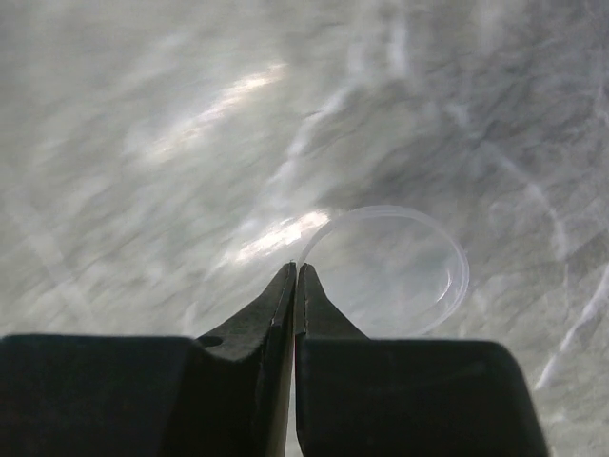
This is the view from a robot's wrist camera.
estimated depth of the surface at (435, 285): 18.0 centimetres
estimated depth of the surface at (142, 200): 19.1 centimetres
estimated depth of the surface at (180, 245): 20.0 centimetres
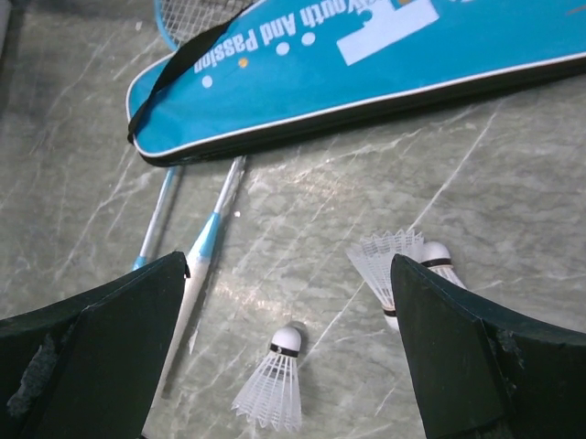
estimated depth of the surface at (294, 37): 32.0 centimetres
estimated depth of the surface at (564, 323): 28.1 centimetres
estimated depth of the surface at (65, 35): 44.5 centimetres
